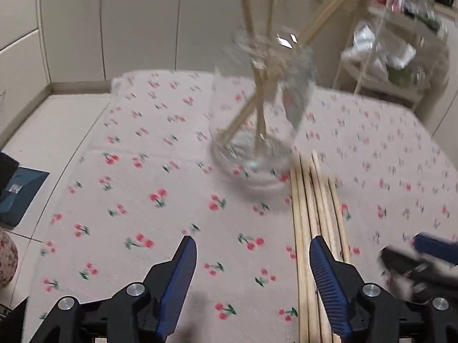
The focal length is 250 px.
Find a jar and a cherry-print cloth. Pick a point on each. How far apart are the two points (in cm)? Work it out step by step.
Jar: at (254, 142), depth ≈ 21.3 cm
Cherry-print cloth: at (148, 184), depth ≈ 19.3 cm
Offset across the image ≈ 9.4 cm
Depth offset = 21.3 − 19.3 = 2.0 cm
Straight-line distance = √(offset across the image² + depth offset²) = √(9.4² + 2.0²) = 9.6 cm
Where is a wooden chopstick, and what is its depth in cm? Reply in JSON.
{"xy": [303, 306], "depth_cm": 14.6}
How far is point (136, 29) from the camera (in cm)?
84.3
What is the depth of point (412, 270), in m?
0.138
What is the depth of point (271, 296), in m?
0.149
